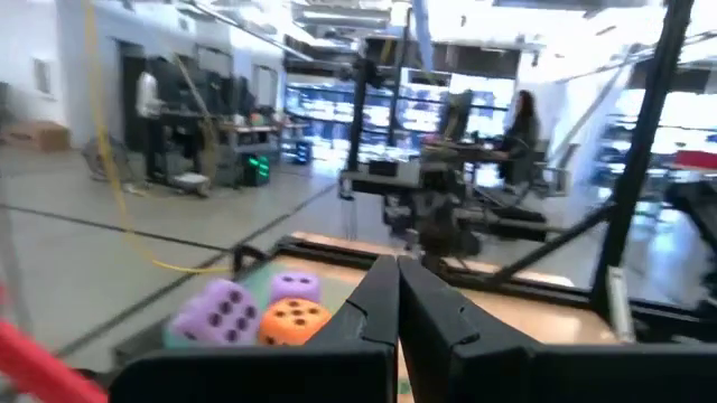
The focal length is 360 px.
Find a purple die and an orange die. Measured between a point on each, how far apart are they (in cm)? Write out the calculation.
Purple die: at (295, 284), depth ≈ 55.8 cm
Orange die: at (295, 318), depth ≈ 47.1 cm
Offset across the image ≈ 2.9 cm
Depth offset = 55.8 - 47.1 = 8.7 cm
Distance = sqrt(offset across the image^2 + depth offset^2) = sqrt(2.9^2 + 8.7^2) = 9.2 cm
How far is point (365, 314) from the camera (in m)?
0.070
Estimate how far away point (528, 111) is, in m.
3.637
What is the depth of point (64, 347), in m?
1.636
